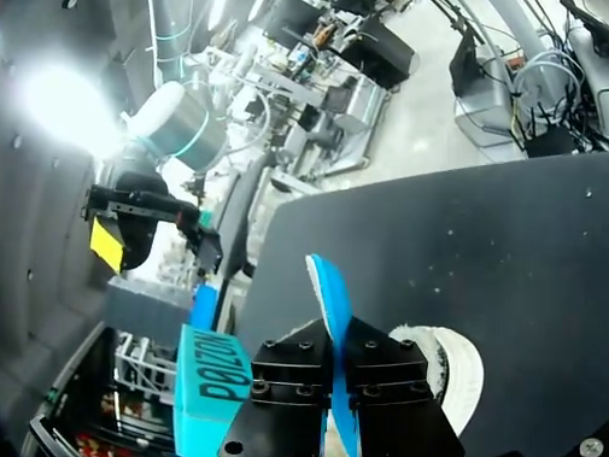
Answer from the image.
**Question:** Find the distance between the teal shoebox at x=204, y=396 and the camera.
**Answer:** About 299 mm

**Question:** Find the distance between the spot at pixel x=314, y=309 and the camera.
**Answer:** About 350 mm

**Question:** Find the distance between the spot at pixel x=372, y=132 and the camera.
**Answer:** About 1809 mm

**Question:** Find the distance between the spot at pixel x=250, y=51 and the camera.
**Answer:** About 1499 mm

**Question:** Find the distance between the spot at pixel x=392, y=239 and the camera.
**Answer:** About 260 mm

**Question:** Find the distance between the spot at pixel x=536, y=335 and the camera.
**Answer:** About 99 mm

